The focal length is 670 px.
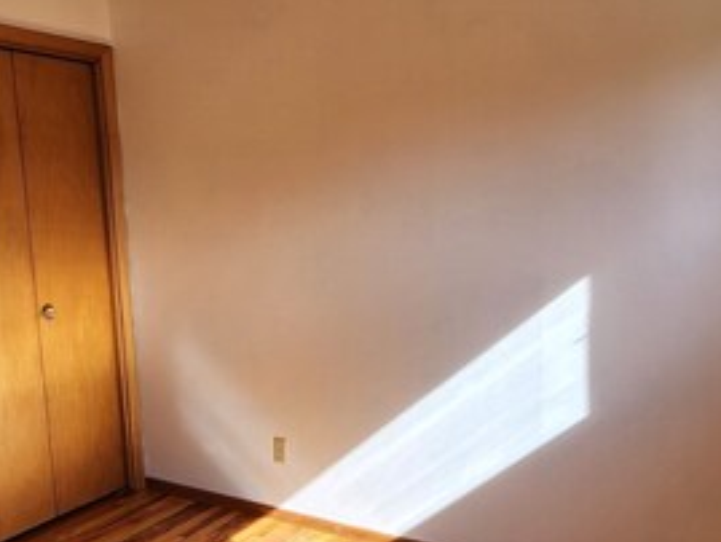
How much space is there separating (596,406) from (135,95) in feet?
7.69

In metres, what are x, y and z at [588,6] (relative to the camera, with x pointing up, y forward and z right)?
(0.80, 2.03, 0.71)

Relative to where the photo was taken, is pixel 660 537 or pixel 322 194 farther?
pixel 322 194

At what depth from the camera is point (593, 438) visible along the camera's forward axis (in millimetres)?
2135

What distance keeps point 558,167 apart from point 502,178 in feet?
0.64

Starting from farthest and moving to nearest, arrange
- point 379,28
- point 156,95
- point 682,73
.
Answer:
point 156,95, point 379,28, point 682,73

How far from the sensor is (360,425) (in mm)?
2677

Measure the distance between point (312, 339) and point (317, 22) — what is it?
3.98 feet

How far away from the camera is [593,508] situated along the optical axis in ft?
7.12

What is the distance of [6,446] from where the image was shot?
286 centimetres

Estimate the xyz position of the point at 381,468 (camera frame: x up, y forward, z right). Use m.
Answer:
(-0.79, 2.65, 0.10)

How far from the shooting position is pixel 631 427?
2.06 metres

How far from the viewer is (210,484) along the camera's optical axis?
10.4 feet

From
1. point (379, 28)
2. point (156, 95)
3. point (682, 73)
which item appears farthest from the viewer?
point (156, 95)

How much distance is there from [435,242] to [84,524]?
1996 mm

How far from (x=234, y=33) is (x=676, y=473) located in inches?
90.9

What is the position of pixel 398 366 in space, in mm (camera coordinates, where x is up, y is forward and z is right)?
(-370, 2553, 162)

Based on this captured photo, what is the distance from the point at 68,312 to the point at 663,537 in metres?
2.54

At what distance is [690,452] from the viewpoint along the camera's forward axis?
77.8 inches

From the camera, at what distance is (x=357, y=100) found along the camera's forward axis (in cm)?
251

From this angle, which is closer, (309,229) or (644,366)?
(644,366)

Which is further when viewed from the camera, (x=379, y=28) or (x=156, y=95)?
(x=156, y=95)

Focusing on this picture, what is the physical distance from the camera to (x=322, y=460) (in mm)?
2800
